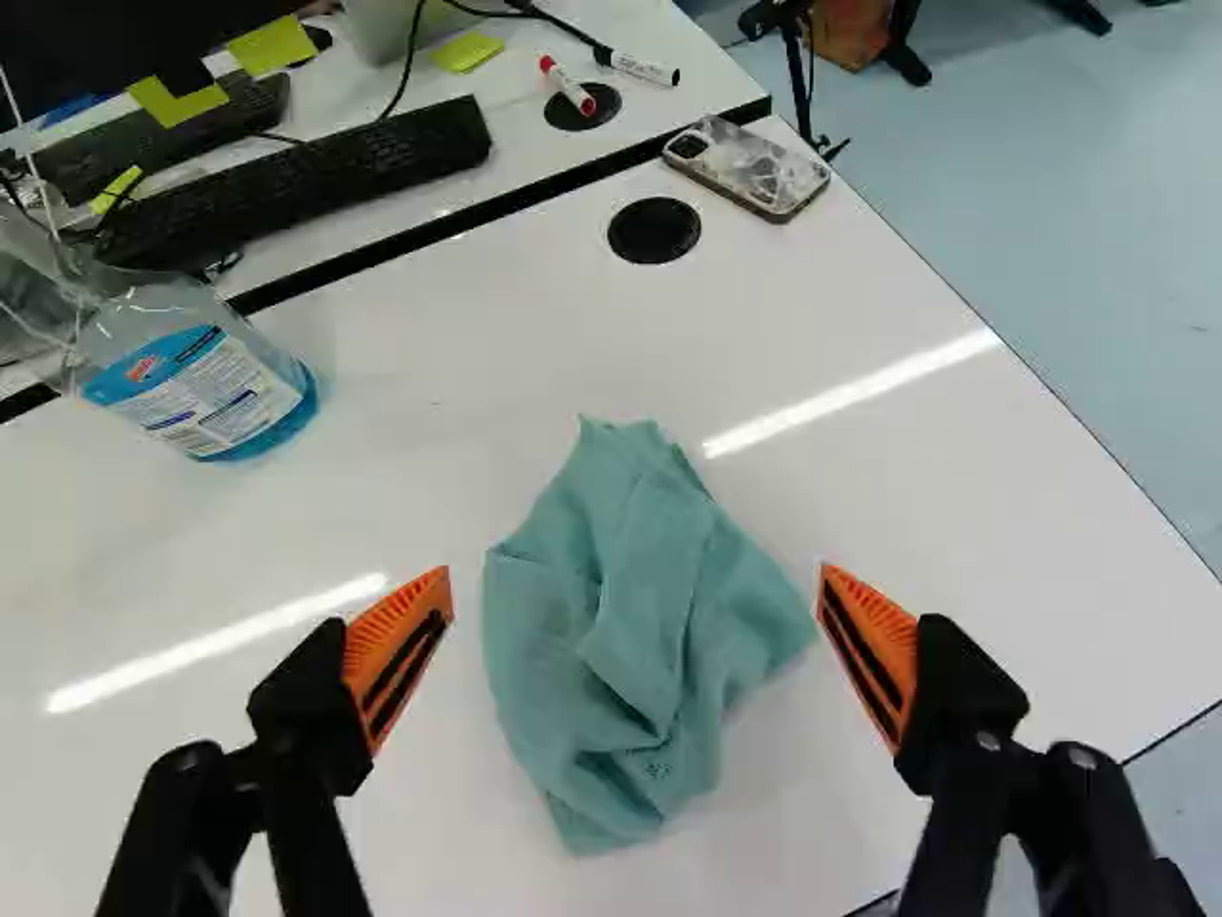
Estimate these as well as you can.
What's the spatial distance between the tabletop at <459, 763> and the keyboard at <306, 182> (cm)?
57.2 centimetres
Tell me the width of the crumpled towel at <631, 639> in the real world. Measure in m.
0.183 metres
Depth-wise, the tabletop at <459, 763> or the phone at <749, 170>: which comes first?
the tabletop
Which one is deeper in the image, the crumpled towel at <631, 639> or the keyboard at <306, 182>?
the keyboard
